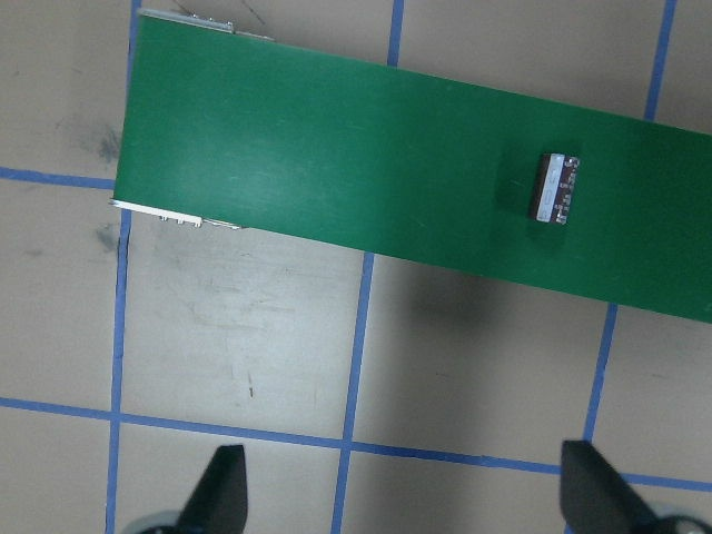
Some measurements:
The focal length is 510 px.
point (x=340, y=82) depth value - 0.42 m
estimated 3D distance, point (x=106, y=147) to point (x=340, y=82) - 0.25 m
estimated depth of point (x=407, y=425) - 0.53 m
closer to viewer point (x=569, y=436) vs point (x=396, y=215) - Point (x=396, y=215)
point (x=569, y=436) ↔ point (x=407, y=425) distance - 0.17 m
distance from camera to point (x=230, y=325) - 0.52 m
